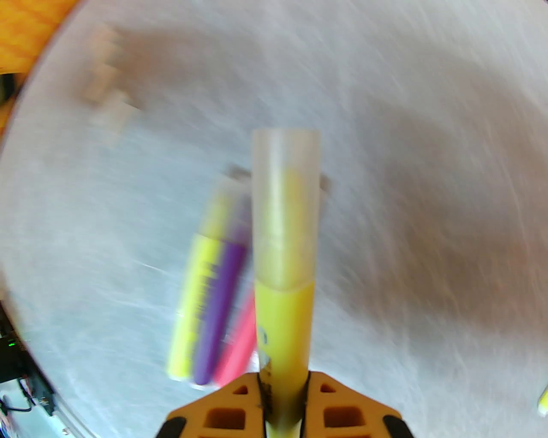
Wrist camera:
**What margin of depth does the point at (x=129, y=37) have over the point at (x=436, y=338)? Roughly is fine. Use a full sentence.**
The camera's distance to the point at (x=129, y=37) is greater than its distance to the point at (x=436, y=338) by 6 centimeters.

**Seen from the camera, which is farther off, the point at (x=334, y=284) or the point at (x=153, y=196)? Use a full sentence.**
In this photo, of the point at (x=334, y=284) and the point at (x=153, y=196), the more distant one is the point at (x=153, y=196).

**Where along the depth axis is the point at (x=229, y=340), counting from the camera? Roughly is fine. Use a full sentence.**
In this image, the depth of the point at (x=229, y=340) is roughly 16 centimeters.

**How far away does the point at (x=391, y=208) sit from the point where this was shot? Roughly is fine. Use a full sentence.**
The z-distance from the camera to the point at (x=391, y=208) is 15 centimeters.

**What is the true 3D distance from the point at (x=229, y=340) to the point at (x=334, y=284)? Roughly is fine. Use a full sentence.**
The direct distance between the point at (x=229, y=340) and the point at (x=334, y=284) works out to 7 centimeters.

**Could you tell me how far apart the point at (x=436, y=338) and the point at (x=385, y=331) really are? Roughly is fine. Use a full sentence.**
A string stretched from the point at (x=436, y=338) to the point at (x=385, y=331) would measure 3 centimeters.

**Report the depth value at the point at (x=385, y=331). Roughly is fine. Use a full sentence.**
The camera sees the point at (x=385, y=331) at a depth of 14 centimeters.

